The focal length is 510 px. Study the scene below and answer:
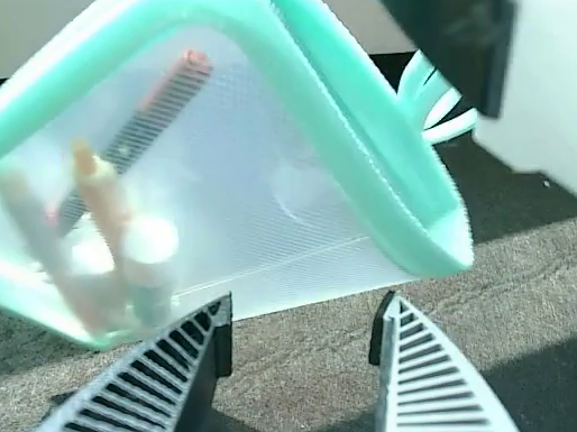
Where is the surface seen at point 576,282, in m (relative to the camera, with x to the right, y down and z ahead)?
(0.266, 0.061, 0.471)

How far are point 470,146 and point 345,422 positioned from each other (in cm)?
34.9

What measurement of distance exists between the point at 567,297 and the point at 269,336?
0.904 ft

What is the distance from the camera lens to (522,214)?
0.52m

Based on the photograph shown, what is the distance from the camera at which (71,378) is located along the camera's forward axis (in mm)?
337

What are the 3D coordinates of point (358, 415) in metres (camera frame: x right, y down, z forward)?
(0.050, 0.143, 0.358)

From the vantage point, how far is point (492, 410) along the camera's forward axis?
0.09m

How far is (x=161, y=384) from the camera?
103 mm

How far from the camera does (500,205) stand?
0.52m

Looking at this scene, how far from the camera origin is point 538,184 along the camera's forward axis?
54.8 centimetres

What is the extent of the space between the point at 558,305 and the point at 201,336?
1.383 feet

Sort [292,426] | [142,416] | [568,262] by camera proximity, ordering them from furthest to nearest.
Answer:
[568,262] → [292,426] → [142,416]

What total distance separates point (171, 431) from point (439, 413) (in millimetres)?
48

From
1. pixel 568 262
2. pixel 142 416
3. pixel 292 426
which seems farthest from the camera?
pixel 568 262

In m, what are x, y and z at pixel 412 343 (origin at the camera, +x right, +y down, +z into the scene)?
(0.026, 0.027, 0.107)

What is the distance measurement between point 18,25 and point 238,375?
0.29 metres

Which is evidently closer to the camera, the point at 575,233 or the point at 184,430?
the point at 184,430

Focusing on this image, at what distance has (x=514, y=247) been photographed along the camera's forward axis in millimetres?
484

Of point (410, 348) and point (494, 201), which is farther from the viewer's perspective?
point (494, 201)

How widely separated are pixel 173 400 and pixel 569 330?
0.43 metres

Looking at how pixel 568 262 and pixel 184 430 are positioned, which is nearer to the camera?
pixel 184 430

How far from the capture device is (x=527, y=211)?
0.52 metres

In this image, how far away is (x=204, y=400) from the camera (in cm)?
11.6
